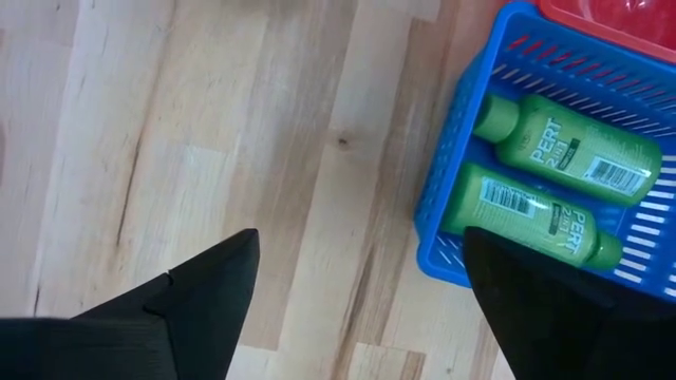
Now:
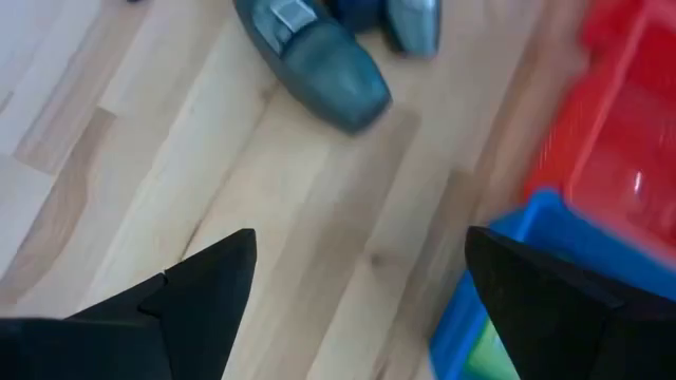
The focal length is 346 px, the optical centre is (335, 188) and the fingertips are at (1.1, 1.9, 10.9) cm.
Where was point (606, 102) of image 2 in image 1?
out of view
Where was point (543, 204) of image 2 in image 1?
[515, 11]
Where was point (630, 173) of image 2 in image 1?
out of view
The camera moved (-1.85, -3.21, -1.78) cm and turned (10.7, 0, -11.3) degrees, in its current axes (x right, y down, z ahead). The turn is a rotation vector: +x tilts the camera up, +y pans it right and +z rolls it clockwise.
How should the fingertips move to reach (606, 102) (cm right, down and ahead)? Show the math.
Same point in image 1: out of view, so can't triangulate
Estimated depth ≈ 17.5 cm
Right of the camera ≈ 14.0 cm
Down from the camera ≈ -4.4 cm
From the fingertips = (right, down, depth) - fingertips = (14.0, -4.4, 17.5) - (1.1, 1.9, 10.9) = (12.9, -6.3, 6.6) cm
Between the fingers? no
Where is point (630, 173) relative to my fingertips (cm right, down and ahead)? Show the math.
Same point in image 1: out of view, so can't triangulate
Estimated depth ≈ 21.9 cm
Right of the camera ≈ 19.0 cm
Down from the camera ≈ -0.9 cm
From the fingertips = (right, down, depth) - fingertips = (19.0, -0.9, 21.9) - (1.1, 1.9, 10.9) = (17.9, -2.8, 11.0) cm
Between the fingers? no
